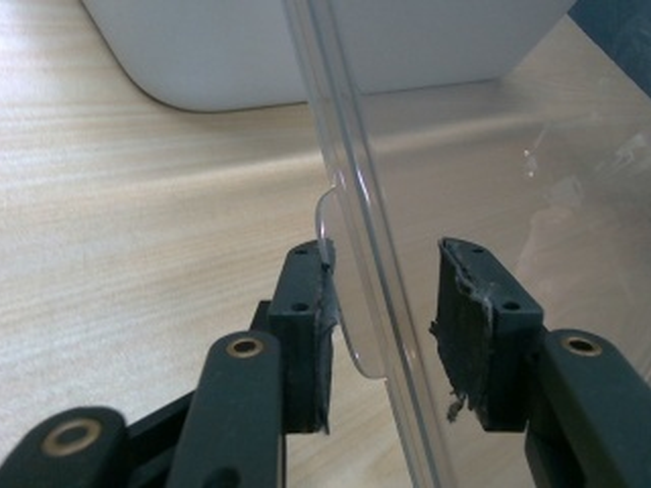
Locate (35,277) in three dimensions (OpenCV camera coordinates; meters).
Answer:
(-0.084, 0.010, 0.132)

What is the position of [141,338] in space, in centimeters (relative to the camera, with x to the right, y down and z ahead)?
(-5.5, 2.8, 13.5)

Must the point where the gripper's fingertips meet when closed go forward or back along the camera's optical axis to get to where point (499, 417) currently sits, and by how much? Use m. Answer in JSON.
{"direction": "back", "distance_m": 0.037}

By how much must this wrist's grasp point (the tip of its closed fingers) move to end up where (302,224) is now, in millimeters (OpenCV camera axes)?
(-25, -16, 71)

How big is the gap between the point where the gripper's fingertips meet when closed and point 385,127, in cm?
6.6

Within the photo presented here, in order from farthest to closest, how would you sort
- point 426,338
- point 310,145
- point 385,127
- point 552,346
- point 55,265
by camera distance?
1. point 310,145
2. point 385,127
3. point 55,265
4. point 426,338
5. point 552,346

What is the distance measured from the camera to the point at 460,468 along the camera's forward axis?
97 mm

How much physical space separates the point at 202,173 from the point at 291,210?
0.125ft

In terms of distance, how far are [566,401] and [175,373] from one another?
109 millimetres

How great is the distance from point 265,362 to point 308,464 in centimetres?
8.5

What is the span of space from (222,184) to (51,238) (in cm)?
6.2

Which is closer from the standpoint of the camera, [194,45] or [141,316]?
[141,316]

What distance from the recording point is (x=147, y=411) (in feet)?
0.410

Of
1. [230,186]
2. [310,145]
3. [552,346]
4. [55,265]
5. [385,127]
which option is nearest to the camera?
[552,346]

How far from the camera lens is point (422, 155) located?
0.162 m

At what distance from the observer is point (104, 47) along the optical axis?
193 millimetres

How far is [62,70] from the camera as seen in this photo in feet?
0.580

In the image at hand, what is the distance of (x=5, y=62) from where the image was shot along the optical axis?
6.64 inches

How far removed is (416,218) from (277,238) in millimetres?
58

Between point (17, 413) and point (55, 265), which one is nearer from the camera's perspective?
point (17, 413)

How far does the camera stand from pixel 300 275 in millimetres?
88

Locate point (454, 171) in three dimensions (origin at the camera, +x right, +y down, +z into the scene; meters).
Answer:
(0.050, -0.028, 0.168)

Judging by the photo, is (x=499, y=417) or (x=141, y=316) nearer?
(x=499, y=417)

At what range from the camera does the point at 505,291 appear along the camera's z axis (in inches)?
3.03

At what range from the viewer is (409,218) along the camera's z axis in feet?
0.466

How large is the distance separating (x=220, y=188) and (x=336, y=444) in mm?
104

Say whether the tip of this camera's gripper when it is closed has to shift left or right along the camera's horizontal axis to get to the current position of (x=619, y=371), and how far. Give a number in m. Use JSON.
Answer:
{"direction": "right", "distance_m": 0.026}
